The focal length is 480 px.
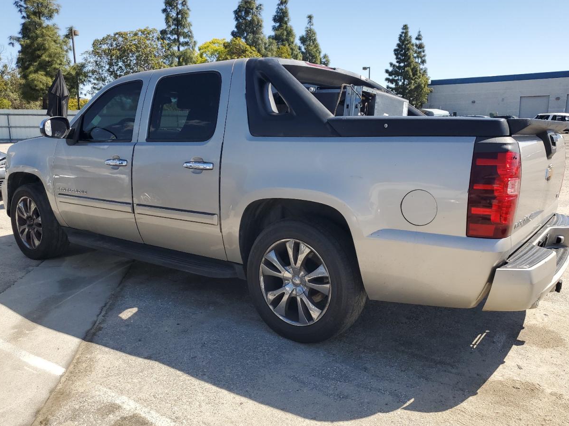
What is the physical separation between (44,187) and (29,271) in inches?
34.7

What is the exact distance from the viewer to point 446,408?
256 centimetres

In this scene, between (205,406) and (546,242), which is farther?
(546,242)

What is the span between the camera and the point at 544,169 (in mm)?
3040

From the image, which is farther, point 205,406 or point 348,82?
point 348,82

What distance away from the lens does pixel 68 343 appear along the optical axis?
3.34 m

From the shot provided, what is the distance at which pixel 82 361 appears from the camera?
310cm

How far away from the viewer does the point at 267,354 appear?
10.4 feet

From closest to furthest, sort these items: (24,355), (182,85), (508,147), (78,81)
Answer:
(508,147)
(24,355)
(182,85)
(78,81)

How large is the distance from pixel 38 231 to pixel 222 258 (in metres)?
2.61

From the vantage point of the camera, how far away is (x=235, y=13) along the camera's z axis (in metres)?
59.9

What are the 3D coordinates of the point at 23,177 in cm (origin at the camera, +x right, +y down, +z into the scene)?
(-288, -39, 534)

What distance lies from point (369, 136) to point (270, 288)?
127cm

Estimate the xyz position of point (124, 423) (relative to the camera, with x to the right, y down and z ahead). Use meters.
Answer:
(-0.81, 1.07, 2.45)

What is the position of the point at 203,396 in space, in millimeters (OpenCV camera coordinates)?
(-449, 1024, 2688)

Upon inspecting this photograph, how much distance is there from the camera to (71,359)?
3119mm

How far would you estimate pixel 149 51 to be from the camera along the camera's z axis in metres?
38.2

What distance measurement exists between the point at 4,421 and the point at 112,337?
0.99 metres

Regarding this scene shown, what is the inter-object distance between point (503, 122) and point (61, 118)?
379 cm

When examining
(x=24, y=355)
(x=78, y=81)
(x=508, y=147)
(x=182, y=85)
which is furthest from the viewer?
(x=78, y=81)

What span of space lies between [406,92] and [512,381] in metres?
59.1

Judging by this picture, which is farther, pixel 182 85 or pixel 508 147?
pixel 182 85

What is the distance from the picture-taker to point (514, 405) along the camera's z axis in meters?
2.58
